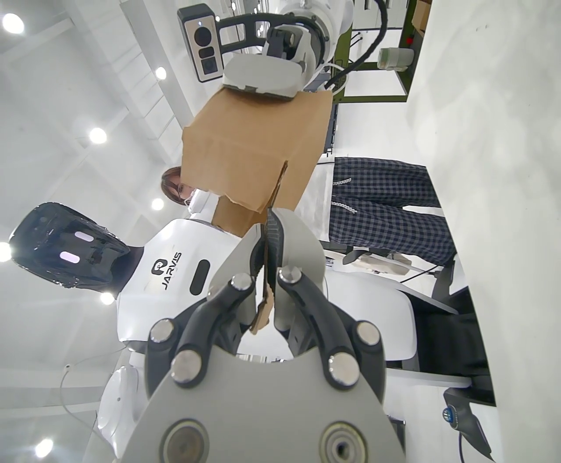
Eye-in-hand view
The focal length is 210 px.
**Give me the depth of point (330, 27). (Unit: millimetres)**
Roughly 227 mm.

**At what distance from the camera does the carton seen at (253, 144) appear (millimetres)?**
Around 126 mm.

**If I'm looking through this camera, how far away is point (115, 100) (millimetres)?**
Depth: 3399 mm.

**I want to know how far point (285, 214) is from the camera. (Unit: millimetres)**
About 112 mm.

